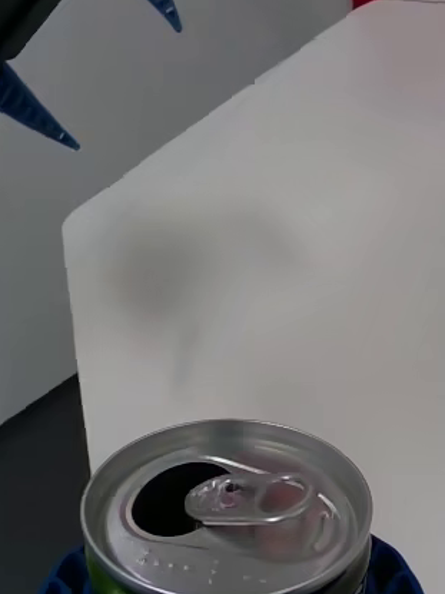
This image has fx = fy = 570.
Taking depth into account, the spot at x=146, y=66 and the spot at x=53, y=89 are 240 mm apart.
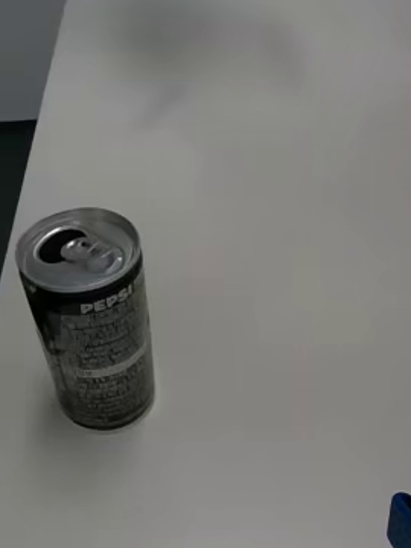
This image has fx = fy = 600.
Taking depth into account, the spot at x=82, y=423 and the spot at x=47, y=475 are 31 mm apart.
